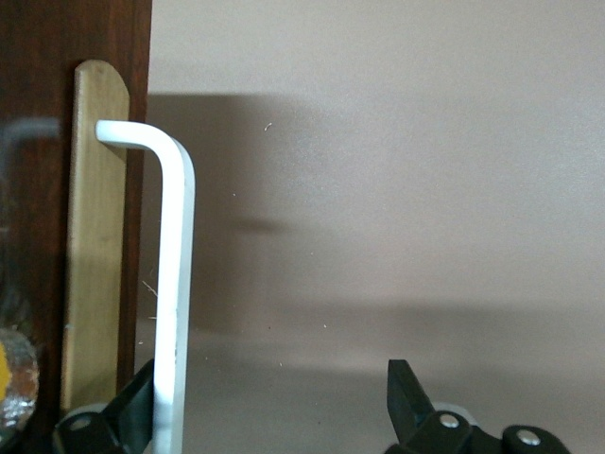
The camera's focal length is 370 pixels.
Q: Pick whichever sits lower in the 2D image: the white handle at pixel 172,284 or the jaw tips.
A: the jaw tips
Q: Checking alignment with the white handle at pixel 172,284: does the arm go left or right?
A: left
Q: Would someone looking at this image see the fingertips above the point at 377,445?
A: yes
